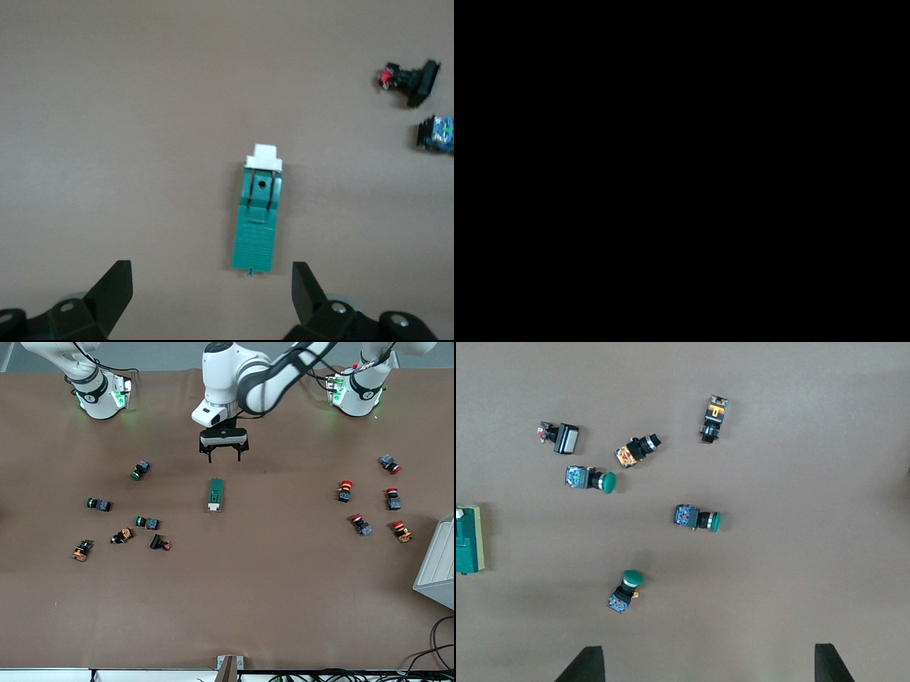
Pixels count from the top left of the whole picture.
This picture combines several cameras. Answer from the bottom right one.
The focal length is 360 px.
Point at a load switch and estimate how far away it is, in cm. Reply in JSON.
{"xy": [462, 539], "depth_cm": 62.2}
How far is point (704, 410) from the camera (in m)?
0.617
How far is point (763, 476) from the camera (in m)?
0.641
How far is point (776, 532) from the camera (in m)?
0.662
